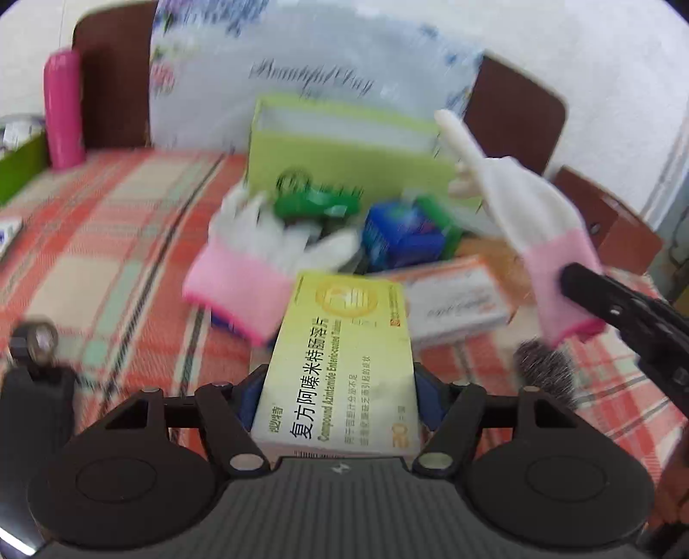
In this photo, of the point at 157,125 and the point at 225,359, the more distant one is the point at 157,125.
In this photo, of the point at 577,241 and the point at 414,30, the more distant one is the point at 414,30.
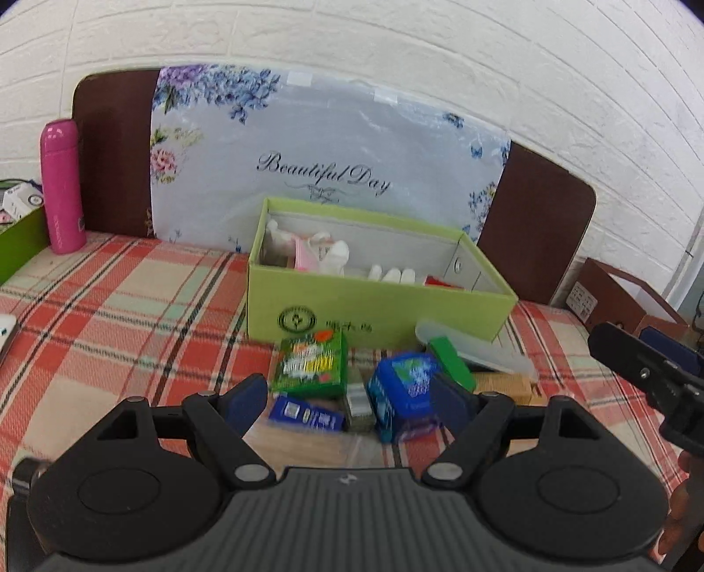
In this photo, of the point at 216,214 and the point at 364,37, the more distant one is the point at 216,214.
